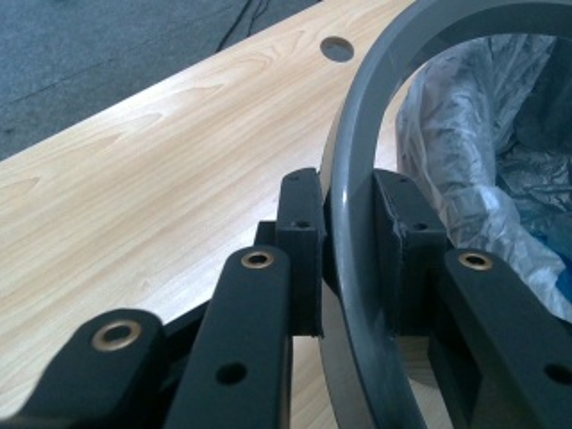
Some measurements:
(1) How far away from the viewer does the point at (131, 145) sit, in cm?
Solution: That's 45.2 centimetres.
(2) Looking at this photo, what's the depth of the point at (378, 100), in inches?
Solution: 4.2 inches from the camera.
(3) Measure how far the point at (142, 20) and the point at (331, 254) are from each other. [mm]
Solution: It comes to 1558 millimetres.
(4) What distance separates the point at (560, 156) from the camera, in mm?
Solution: Maybe 307 millimetres.
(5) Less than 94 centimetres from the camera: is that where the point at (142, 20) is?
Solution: no
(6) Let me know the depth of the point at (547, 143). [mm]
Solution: Looks like 309 millimetres.
